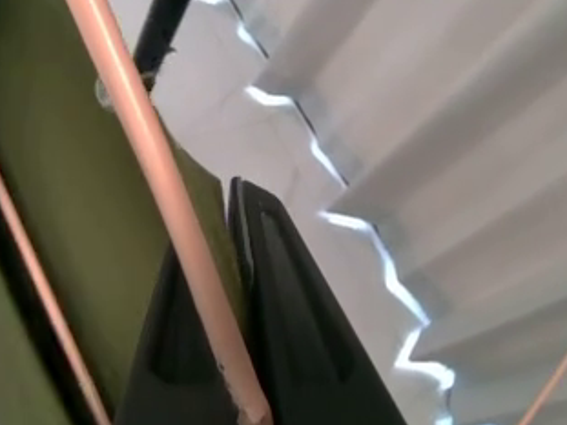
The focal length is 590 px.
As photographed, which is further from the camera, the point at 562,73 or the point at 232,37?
the point at 232,37

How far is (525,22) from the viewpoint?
1.164 metres

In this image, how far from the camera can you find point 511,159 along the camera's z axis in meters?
1.269

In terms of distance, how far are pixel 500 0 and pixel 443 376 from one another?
841 millimetres

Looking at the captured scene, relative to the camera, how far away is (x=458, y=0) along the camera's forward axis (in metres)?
1.247

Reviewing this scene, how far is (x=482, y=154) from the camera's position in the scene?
4.325 ft

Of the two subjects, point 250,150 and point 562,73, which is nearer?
point 562,73

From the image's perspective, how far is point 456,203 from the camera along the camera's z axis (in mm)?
1399

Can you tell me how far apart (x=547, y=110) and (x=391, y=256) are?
53.8 centimetres

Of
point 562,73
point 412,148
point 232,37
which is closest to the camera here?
point 562,73

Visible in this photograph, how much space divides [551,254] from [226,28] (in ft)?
3.416

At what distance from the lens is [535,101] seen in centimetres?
120.2

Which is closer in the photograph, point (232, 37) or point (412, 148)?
point (412, 148)

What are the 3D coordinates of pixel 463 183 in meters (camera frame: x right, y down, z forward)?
(0.383, -0.064, 1.369)

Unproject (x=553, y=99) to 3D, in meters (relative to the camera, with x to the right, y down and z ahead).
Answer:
(0.484, -0.208, 1.175)

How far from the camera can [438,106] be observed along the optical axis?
4.331 feet

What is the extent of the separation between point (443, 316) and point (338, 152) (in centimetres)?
48.9

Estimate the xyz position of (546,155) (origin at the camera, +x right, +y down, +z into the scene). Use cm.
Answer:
(48.6, -10.7, 121.1)

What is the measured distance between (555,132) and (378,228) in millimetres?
514

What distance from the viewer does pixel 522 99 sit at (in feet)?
3.997

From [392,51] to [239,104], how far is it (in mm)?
430

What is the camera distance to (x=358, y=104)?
152.6cm

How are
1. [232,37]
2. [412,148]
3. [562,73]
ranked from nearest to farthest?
[562,73]
[412,148]
[232,37]
